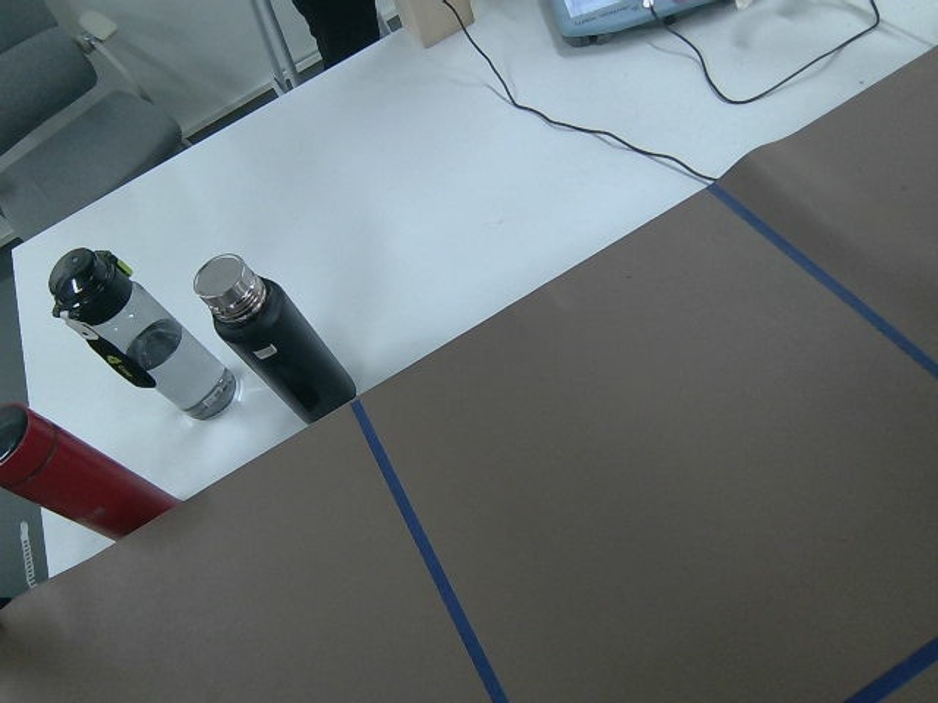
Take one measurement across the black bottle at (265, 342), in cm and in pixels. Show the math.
Actual size ≈ 6.6 cm
Opposite edges: (245, 362), (298, 312)
Apparent size = sqrt((298 - 245)^2 + (362 - 312)^2) = 73 px
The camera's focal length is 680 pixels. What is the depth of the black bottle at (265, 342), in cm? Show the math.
Distance from the camera = focal length * actual size / apparent size = 680 * 6.6 / 73 = 61.5 cm
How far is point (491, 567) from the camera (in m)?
0.519
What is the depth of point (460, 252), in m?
0.841
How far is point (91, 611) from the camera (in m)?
0.583
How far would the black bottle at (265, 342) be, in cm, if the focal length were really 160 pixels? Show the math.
Distance from the camera = focal length * actual size / apparent size = 160 * 6.6 / 73 = 14.5 cm
